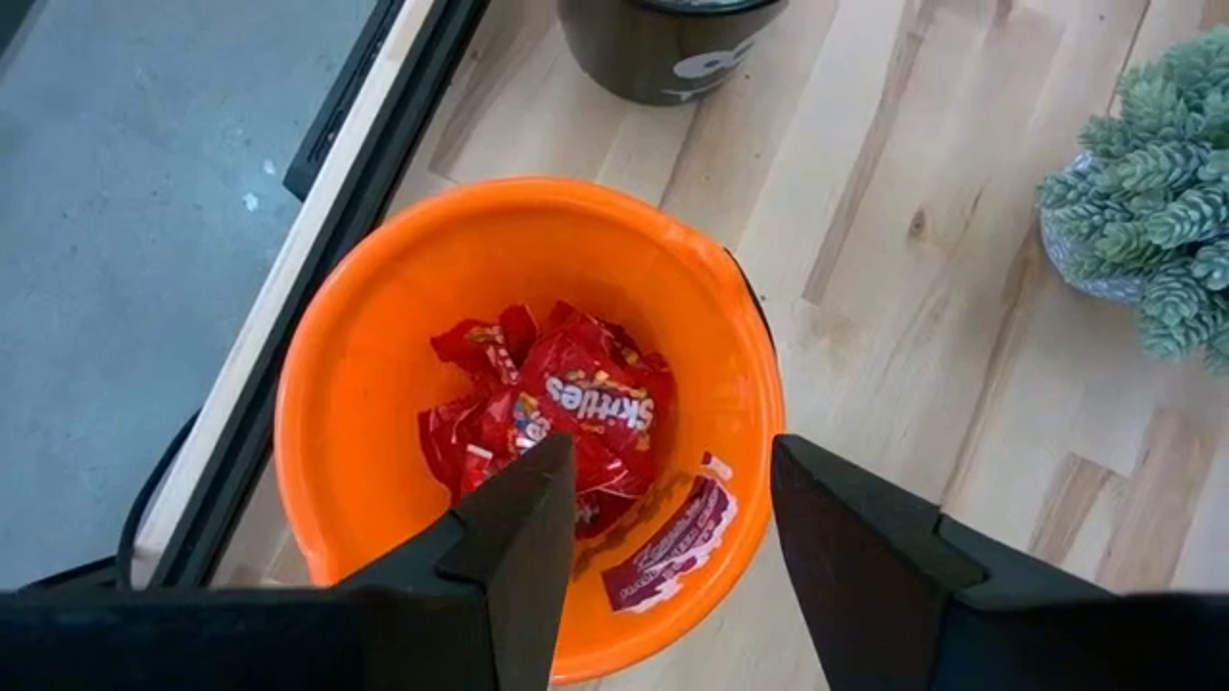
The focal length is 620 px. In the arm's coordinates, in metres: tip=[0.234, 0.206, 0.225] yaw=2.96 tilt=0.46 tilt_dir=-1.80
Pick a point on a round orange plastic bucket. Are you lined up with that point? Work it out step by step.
Round orange plastic bucket: at (530, 242)
Where the gripper would land: (636, 436)
Offset right in the image: about -0.041 m
Offset up in the image: about 0.074 m
Image right, in the arm's axes = (cos(yaw), sin(yaw)) = (cos(2.96), sin(2.96)) = (-0.984, 0.181)
Image up, in the arm's axes = (-sin(yaw), cos(yaw)) = (-0.181, -0.984)
Move = offset right * image right + offset up * image up = -0.041 * (-0.984, 0.181) + 0.074 * (-0.181, -0.984) = (0.027, -0.080) m
New position = tip + move = (0.234, 0.206) + (0.027, -0.080) = (0.261, 0.126) m
Length of the move = sqrt(0.027^2 + (-0.080)^2) = 0.084 m
Lined up (within 0.02 m)? 0.084 >= 0.02, so no
